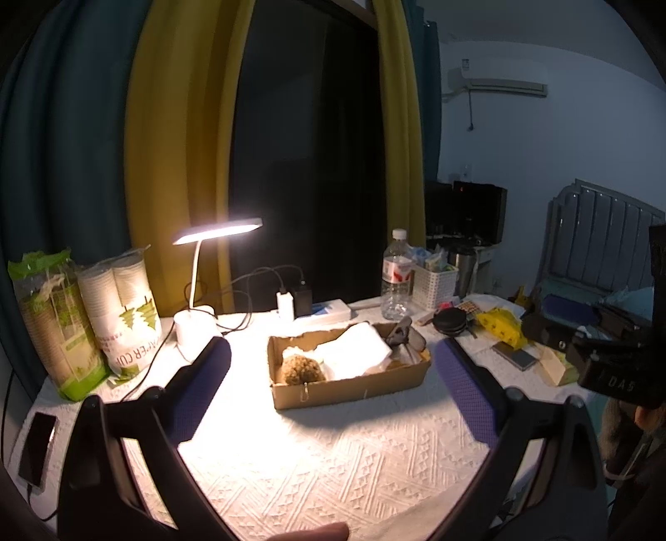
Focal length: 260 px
the lit desk lamp at (217, 233) z distance from camera (cm): 36.1
distance from camera to the white folded cloth at (358, 350) (cm): 40.8
the shallow cardboard box at (354, 389) distance from lens (cm): 35.8
dist the lit desk lamp at (217, 233) to the shallow cardboard box at (354, 389) (cm): 31.7
sensor-to-brown fuzzy ball at (302, 368) distance (cm): 33.5
camera range to the surface at (453, 242) (cm): 157.5
